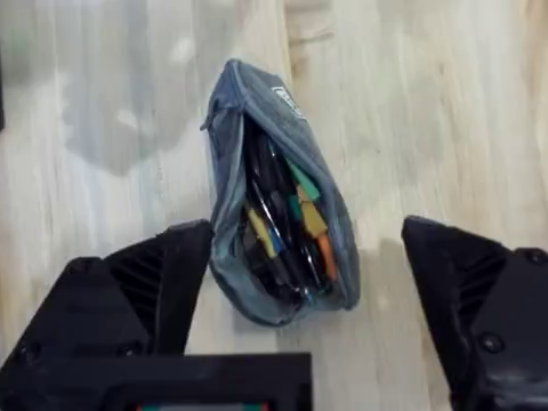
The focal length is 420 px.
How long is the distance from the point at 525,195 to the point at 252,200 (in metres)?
0.258

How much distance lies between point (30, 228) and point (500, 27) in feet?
1.640

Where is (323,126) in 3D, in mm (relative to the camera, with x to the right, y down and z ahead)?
(48, -77, 402)

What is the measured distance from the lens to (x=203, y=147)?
16.29 inches

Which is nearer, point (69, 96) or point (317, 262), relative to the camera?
point (317, 262)

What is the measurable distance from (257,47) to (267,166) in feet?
0.417

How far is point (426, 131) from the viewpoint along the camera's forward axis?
392mm

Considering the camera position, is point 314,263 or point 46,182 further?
point 46,182

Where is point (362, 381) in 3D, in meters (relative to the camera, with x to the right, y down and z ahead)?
(0.083, 0.166, 0.389)

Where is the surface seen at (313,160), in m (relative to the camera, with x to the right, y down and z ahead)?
(0.029, -0.034, 0.308)

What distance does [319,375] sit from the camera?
0.393 metres

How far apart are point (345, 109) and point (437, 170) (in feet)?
0.351

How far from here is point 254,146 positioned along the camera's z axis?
0.377 meters

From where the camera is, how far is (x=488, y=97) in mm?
388

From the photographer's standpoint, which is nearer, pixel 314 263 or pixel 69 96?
pixel 314 263

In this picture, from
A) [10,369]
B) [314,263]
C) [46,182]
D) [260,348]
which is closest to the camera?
[10,369]

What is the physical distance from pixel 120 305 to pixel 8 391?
0.131 ft

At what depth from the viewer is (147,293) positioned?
0.165 m

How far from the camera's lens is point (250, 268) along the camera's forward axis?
1.219ft

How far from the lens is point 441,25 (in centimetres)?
39.5

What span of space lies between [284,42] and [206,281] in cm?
24.5

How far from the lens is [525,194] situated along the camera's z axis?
38.1 cm

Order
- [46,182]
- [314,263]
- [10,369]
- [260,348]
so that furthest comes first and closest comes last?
[46,182] > [260,348] > [314,263] > [10,369]
